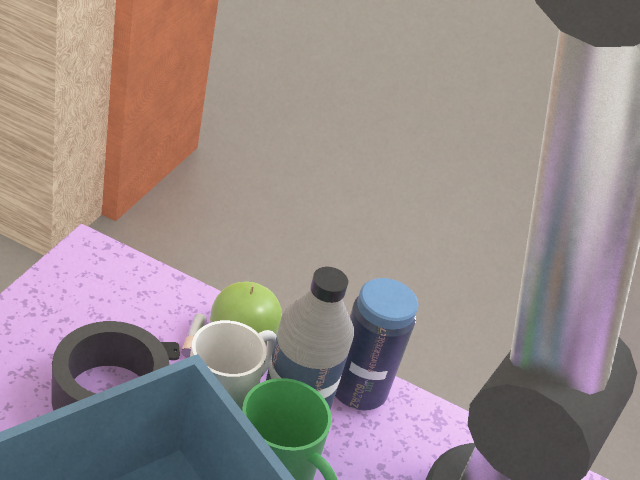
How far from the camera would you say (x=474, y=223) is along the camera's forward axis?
2.411 m

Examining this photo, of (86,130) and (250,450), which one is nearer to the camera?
(250,450)

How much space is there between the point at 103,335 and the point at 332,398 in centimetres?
22.2

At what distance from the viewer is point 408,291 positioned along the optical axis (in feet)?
2.966

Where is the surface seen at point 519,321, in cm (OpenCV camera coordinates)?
(14.9, 6.1, 72.7)

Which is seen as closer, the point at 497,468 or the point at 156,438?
the point at 497,468

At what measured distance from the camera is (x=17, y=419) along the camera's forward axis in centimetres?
87.2

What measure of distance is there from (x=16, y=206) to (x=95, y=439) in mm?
1294

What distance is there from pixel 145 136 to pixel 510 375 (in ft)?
4.936

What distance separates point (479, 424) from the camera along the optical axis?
75.9cm

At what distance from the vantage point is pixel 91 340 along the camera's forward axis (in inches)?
35.62

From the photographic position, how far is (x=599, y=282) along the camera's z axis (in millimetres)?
666

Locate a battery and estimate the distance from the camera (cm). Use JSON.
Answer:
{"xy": [192, 330], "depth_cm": 97.6}

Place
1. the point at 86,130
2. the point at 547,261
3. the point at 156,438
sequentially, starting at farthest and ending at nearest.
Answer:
the point at 86,130 > the point at 156,438 > the point at 547,261

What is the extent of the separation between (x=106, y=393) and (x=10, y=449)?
0.082m

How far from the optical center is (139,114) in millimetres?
2033

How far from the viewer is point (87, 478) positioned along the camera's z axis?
0.815m

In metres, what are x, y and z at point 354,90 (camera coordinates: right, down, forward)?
(0.098, -0.426, 2.772)
